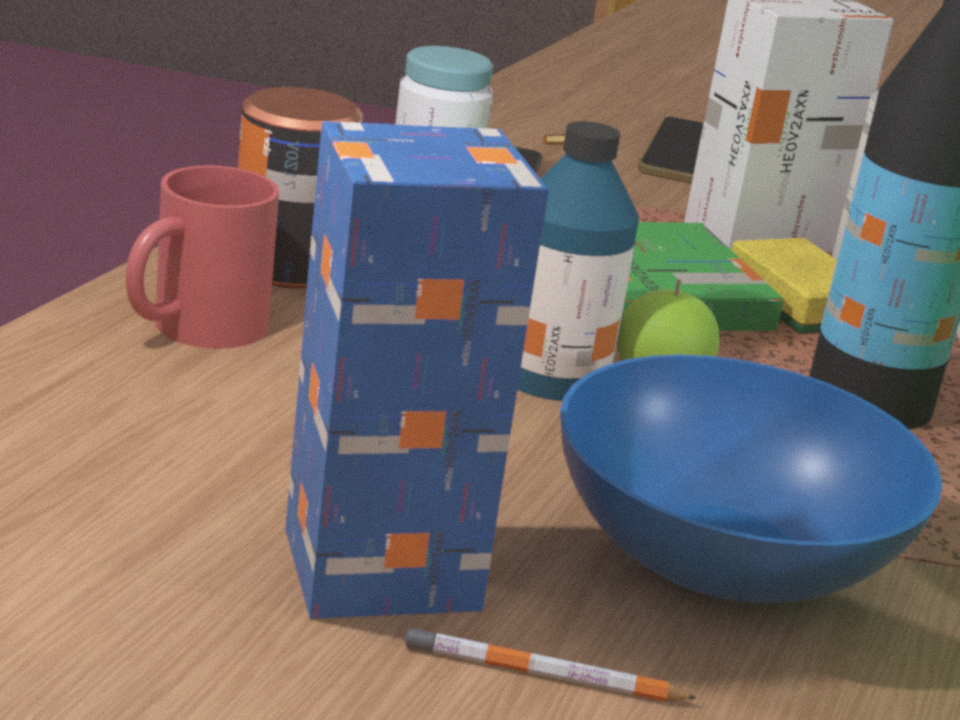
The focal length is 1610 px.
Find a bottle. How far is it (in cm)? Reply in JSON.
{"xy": [579, 264], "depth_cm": 88.3}
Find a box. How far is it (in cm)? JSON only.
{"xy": [409, 365], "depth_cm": 65.4}
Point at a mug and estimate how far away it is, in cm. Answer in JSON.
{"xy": [209, 257], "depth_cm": 89.7}
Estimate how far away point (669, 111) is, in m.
1.477
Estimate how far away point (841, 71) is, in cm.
112.1
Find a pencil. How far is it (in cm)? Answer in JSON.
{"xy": [544, 666], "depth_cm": 68.1}
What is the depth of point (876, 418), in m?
0.813
